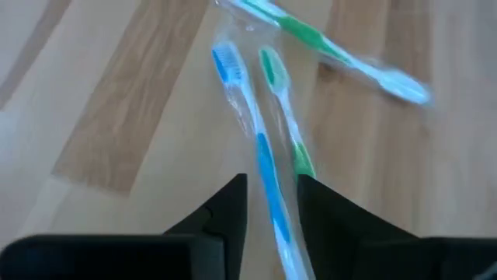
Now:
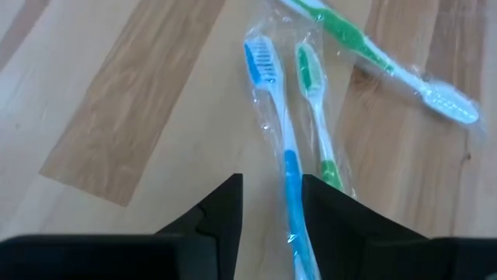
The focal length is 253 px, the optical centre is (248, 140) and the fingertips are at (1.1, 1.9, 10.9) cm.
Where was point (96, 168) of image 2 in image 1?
[100, 168]
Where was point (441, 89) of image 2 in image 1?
[394, 75]
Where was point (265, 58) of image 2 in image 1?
[230, 60]
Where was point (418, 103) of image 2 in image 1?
[377, 89]
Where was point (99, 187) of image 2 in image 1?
[102, 184]
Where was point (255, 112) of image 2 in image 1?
[231, 107]
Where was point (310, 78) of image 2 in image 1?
[273, 74]
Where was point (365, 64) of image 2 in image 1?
[327, 60]
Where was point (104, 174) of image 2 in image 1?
[106, 173]
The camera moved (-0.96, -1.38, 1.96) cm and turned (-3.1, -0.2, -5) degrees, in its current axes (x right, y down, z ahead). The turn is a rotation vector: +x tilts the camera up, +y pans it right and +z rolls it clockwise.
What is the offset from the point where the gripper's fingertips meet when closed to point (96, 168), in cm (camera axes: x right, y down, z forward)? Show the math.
In image 1: (100, 168)
Lens distortion: small
Corrected for the turn = (100, 168) rotated by (3.1, 0.2, 5) degrees = (100, 141)
Shift in y = 141 - 168 = -27 px
Pixels from centre = 141 - 140 = 1 px
Depth = (focal length × move down - pixels from centre × move ahead) / shift = (253 × (-1.38) - 1 × 1.96) / (-27) = (-349.14 - 1.96) / (-27) = -351.1 / (-27) = 13.0 cm
Right of the camera = (x - centre x) × depth / focal length = (96 - 248) × 13.0 / 253 = -7.8 cm
Down from the camera = (y - centre y) × depth / focal length = (168 - 140) × 13.0 / 253 = 1.4 cm
Offset = (right, down, depth) - fingertips = (-7.8, 1.4, 13.0) - (1.1, 1.9, 10.9) = (-8.9, -0.5, 2.1) cm
Between the fingers? no
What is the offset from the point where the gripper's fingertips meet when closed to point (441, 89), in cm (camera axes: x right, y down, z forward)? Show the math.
In image 1: (394, 75)
Lens distortion: small
Corrected for the turn = (394, 75) rotated by (3.1, 0.2, 5) degrees = (403, 73)
Shift in x = 403 - 441 = -38 px
Pixels from centre = 403 - 248 = 155 px
Depth = (focal length × move right - pixels from centre × move ahead) / shift = (253 × (-0.96) - 155 × 1.96) / (-38) = (-242.88 - 303.8) / (-38) = -546.68 / (-38) = 14.4 cm
Right of the camera ≈ 11.1 cm
Down from the camera ≈ -3.0 cm
Offset = (right, down, depth) - fingertips = (11.1, -3.0, 14.4) - (1.1, 1.9, 10.9) = (10.0, -4.9, 3.5) cm
Between the fingers? no
